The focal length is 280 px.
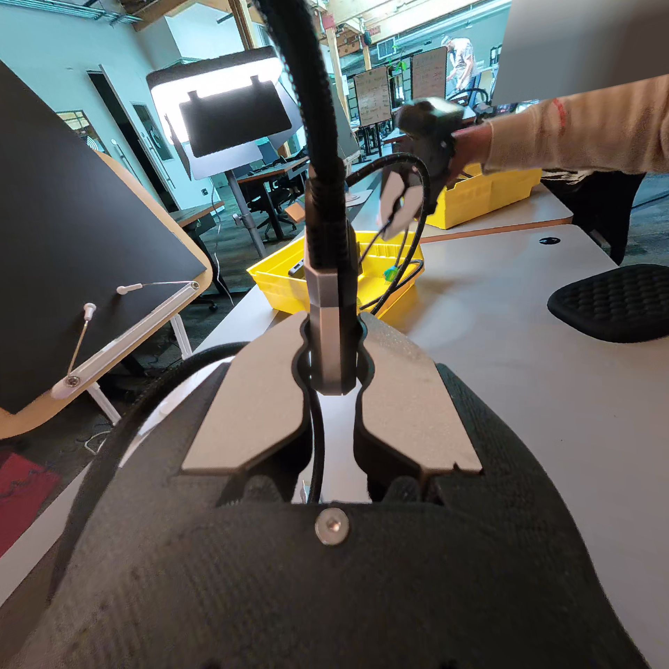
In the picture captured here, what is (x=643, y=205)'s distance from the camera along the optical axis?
1.985 metres

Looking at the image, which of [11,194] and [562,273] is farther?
[562,273]

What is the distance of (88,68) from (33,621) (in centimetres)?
621.7

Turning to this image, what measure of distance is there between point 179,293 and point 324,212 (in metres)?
0.381

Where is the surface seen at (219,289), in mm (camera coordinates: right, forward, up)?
(-1064, 2602, 422)

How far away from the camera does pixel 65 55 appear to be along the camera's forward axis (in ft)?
12.038

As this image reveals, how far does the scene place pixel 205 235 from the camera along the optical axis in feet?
15.880

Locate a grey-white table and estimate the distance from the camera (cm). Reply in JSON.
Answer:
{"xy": [489, 362], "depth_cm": 37.5}

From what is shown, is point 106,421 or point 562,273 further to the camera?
point 106,421

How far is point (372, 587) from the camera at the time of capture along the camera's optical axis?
0.043 metres

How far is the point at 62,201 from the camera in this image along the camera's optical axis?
337mm

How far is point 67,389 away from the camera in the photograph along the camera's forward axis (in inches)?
11.15

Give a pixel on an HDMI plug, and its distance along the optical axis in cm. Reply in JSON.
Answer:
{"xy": [324, 289], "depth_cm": 9.5}

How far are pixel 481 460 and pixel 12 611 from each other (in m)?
0.485

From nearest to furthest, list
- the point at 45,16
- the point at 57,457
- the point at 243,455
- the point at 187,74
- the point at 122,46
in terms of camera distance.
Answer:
the point at 243,455
the point at 187,74
the point at 57,457
the point at 45,16
the point at 122,46

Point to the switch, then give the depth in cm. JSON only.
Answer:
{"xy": [295, 269], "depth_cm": 49.9}

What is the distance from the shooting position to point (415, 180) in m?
0.407

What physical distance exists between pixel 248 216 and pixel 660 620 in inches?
36.49

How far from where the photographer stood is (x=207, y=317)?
2346 millimetres

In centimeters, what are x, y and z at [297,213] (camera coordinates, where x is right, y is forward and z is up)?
(-12.5, 93.6, 40.3)
